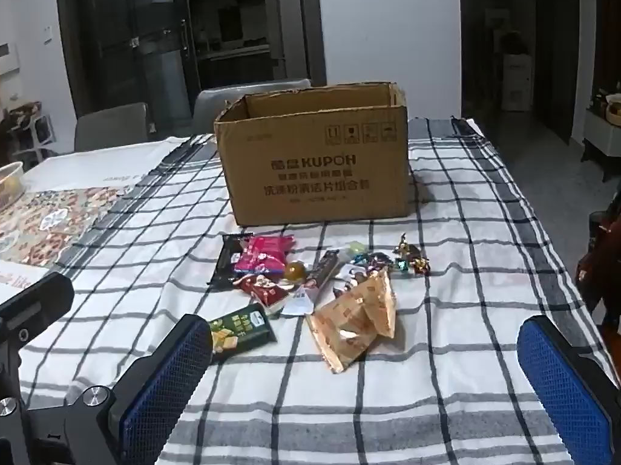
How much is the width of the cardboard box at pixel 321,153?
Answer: 22.8 cm
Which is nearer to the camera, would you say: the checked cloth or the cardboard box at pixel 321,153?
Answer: the checked cloth
